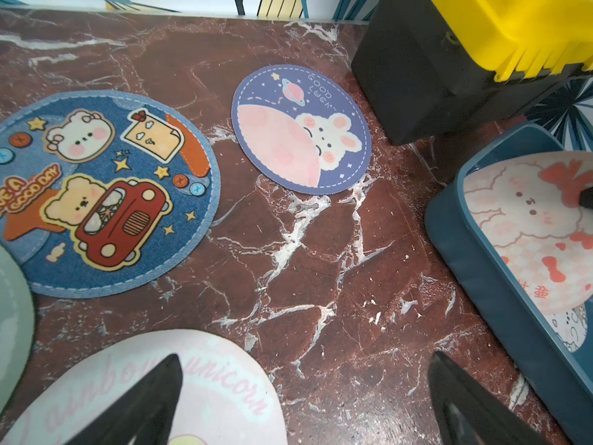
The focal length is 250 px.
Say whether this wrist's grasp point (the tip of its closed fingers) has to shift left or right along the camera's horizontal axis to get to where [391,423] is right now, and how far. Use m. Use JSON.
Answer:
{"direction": "right", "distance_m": 0.081}

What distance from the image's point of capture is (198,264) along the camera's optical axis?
218mm

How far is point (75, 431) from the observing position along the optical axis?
0.534ft

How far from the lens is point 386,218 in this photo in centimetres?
29.3

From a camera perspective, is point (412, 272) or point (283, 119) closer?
point (412, 272)

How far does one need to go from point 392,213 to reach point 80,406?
314 millimetres

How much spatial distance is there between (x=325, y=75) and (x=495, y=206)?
271mm

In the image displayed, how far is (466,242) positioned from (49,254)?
356 mm

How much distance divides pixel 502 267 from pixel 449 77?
0.566 feet

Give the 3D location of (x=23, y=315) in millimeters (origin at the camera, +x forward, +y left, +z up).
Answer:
(173, 183, -58)

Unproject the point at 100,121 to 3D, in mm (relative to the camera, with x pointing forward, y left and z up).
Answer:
(232, 178, 86)

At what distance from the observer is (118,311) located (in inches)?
7.55

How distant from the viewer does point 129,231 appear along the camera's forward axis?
210 mm

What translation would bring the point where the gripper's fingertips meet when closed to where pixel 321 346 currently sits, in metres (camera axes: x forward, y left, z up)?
(0.127, -0.020, -0.053)

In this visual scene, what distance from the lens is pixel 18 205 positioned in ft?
0.640

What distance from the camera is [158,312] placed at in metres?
0.199

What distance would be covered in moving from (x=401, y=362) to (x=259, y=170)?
0.228 meters

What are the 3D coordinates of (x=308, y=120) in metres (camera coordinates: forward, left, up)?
(0.308, -0.015, 0.118)

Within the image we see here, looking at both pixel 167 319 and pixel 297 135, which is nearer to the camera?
pixel 167 319

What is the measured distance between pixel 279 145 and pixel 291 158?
2.0 cm

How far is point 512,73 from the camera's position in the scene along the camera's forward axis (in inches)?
8.58

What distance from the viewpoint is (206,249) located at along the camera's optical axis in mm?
224

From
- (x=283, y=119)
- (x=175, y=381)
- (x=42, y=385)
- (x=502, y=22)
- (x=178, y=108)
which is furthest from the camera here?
(x=283, y=119)

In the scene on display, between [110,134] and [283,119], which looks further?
[283,119]

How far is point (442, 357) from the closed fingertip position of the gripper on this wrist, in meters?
0.049

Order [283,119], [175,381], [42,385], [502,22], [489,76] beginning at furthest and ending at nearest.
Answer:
1. [283,119]
2. [489,76]
3. [502,22]
4. [42,385]
5. [175,381]

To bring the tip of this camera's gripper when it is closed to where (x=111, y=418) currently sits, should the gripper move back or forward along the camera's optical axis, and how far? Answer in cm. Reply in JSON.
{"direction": "back", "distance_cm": 2.9}
